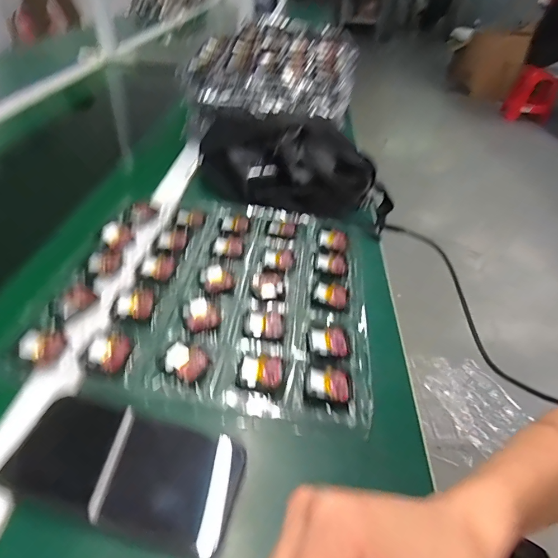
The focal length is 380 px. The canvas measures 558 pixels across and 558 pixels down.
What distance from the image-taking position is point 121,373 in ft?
1.085

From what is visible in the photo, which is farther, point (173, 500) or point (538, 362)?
point (538, 362)

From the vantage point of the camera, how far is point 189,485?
0.269 metres

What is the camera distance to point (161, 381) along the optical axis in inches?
12.90

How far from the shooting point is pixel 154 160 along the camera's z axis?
4.725ft

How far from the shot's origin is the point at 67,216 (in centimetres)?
144.5

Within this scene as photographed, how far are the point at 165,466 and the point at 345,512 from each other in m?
0.152

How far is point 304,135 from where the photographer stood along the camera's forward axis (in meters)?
0.564

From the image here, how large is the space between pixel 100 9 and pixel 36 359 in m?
1.260

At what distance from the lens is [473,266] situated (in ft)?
5.259

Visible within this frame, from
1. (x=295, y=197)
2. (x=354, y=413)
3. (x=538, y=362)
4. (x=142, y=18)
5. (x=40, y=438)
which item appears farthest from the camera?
(x=142, y=18)

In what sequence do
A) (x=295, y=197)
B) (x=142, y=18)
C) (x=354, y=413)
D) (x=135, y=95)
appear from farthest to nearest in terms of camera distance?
(x=142, y=18)
(x=135, y=95)
(x=295, y=197)
(x=354, y=413)

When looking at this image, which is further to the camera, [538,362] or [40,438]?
[538,362]

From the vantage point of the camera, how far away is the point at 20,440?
0.269 metres

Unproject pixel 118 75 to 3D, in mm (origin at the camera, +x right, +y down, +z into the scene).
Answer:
(-526, -667, 1244)

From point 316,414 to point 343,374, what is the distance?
47 millimetres

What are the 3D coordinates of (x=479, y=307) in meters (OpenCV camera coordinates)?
(0.775, 0.110, 1.486)

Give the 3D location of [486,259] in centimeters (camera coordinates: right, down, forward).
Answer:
(88.3, -8.4, 163.8)

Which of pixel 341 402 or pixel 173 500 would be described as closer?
pixel 173 500

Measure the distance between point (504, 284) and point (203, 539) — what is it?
1645mm

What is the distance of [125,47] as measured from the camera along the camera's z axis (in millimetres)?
1194

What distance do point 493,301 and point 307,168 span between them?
4.160 feet

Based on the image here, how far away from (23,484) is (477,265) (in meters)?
1.694
